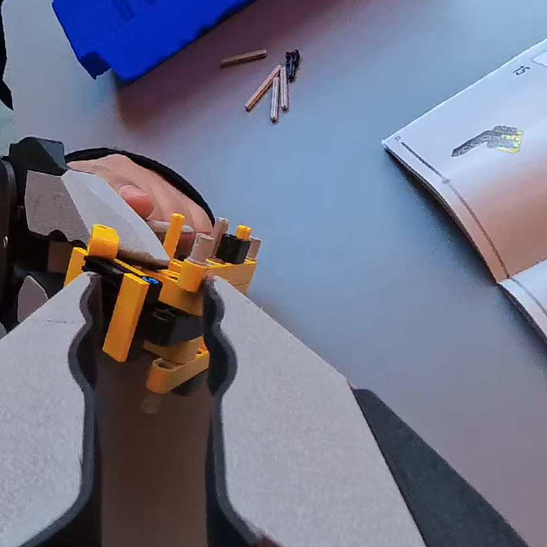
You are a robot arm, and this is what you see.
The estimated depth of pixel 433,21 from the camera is 39 centimeters.
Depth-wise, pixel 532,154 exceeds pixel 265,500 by 22 centimeters.
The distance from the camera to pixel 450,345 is 28 centimeters.
